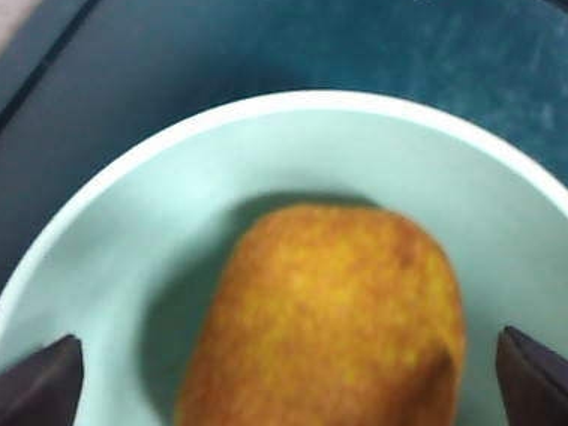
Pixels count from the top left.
### Could you work out the full three-part move from my fingertips to the brown oval fuzzy fruit?
0.004 meters right, 0.004 meters down, 0.001 meters back

